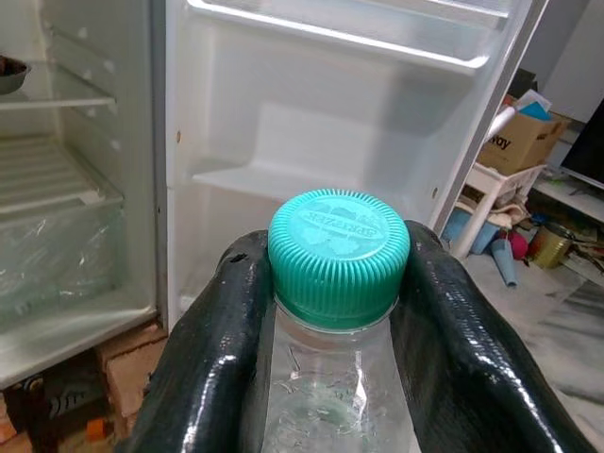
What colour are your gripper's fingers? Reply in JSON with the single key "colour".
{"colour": "black"}

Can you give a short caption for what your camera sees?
A gripper holds a clear bottle by its neck in front of an open, nearly empty refrigerator.

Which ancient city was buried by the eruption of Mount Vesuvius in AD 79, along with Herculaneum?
Pompeii was buried by that eruption.

Camera distance of the point at (198,230) in inches? Number only.
23.7

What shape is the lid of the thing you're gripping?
It is a short, round cylinder with ridged sides.

